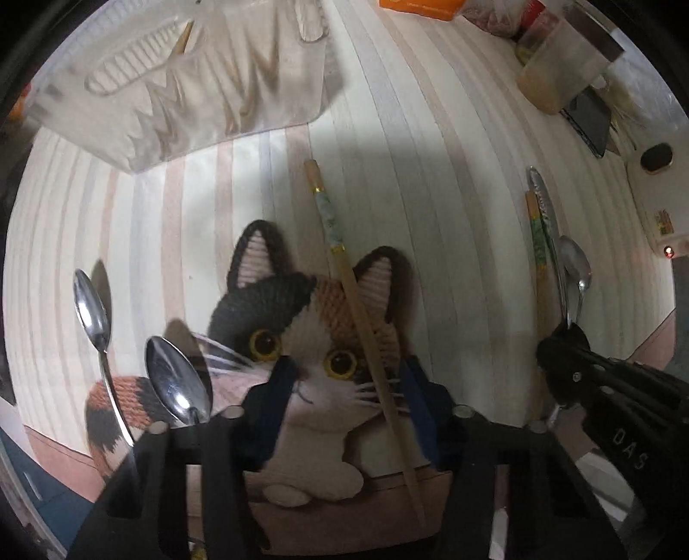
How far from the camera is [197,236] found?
0.446ft

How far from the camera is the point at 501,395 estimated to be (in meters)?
0.142

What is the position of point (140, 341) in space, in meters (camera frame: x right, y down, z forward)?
(-0.134, 0.030, 0.130)

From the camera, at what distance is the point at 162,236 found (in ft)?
0.441

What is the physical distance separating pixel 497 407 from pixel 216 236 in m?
0.206

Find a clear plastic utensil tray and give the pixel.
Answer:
(206, 86)

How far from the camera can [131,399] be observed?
0.420 ft

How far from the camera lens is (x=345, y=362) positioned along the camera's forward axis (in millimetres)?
136

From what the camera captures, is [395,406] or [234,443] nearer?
[234,443]

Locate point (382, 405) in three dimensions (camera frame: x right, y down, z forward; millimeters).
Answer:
(20, 61, 136)

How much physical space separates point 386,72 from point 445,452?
9.28 inches

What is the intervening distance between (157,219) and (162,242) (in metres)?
0.018

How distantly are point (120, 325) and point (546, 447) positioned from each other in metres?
0.229

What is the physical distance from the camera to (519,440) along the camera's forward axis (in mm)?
62

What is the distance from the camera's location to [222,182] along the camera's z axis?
0.454ft

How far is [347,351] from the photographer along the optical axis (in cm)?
13.6

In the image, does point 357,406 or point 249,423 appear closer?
point 249,423

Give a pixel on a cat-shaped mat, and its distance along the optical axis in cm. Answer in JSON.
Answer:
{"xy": [310, 345], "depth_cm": 13.5}

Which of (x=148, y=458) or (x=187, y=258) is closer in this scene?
(x=148, y=458)
